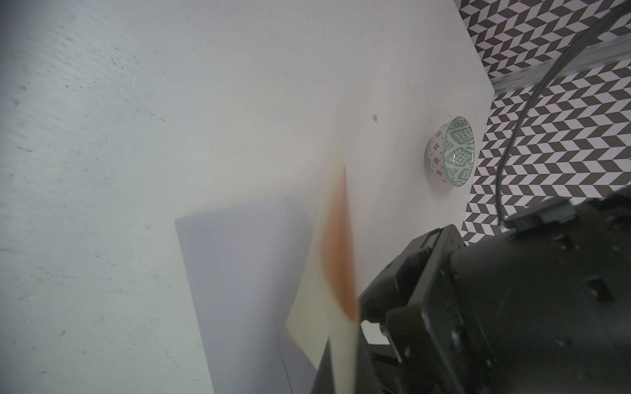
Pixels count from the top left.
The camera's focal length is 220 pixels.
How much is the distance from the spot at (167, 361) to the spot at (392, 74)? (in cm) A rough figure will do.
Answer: Estimated: 49cm.
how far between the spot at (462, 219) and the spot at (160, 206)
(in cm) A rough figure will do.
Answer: About 72cm, straight-line.
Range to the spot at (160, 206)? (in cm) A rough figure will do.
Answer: Roughly 21cm.
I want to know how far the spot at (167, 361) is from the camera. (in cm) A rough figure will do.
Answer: It's roughly 22cm from the lens.
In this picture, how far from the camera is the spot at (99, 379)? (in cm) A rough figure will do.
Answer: I'd say 19cm.
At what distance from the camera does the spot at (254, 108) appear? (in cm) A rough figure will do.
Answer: 26cm from the camera.
